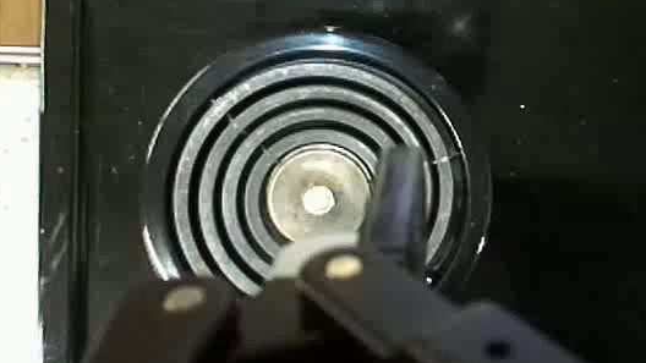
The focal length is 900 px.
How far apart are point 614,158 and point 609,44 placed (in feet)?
0.218

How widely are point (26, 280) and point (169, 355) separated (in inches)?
18.80

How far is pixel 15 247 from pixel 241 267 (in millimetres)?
140

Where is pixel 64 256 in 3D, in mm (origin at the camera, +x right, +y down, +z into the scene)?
(-129, 37, 505)

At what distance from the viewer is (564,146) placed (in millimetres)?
499

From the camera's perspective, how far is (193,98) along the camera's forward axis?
49.1cm

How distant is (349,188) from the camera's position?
0.490m

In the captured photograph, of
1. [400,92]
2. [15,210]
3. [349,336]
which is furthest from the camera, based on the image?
[15,210]

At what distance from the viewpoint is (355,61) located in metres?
0.483

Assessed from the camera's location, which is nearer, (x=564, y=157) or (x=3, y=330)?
(x=564, y=157)

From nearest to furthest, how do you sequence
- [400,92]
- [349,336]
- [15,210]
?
1. [349,336]
2. [400,92]
3. [15,210]

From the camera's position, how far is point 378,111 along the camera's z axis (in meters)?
0.485

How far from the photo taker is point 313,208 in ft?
1.613

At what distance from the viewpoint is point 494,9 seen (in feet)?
1.585

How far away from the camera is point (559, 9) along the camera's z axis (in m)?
0.482

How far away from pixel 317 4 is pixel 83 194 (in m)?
0.156

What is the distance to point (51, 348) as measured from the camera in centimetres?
51.2

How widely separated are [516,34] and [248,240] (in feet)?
0.598

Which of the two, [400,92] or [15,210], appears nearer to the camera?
[400,92]

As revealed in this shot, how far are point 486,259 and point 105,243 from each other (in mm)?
204

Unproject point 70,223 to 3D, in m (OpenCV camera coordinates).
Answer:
(-0.126, 0.020, 0.504)

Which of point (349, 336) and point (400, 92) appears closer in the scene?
point (349, 336)

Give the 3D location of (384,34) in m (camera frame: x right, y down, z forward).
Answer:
(0.033, -0.080, 0.488)
